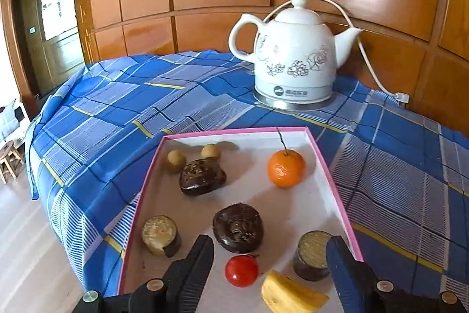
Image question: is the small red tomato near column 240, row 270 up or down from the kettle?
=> down
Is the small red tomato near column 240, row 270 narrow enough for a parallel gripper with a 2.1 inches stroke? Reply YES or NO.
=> YES
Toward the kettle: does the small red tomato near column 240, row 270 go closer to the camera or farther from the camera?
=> farther
